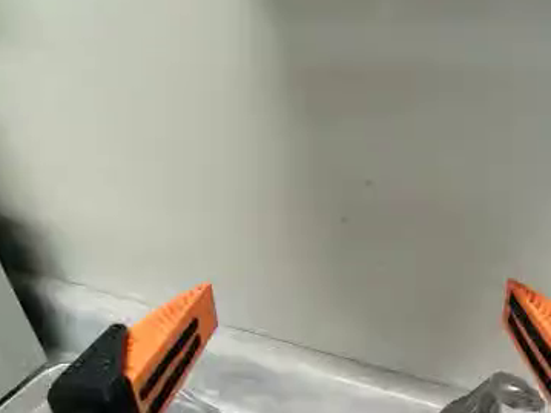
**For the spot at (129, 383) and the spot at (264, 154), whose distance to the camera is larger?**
The spot at (264, 154)

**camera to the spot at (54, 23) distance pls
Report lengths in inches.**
14.3 inches

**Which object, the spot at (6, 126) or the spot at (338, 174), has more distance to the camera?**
The spot at (6, 126)

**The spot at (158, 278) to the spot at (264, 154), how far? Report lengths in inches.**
8.9 inches

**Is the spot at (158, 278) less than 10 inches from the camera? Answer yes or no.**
No

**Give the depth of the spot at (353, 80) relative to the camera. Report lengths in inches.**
10.1 inches

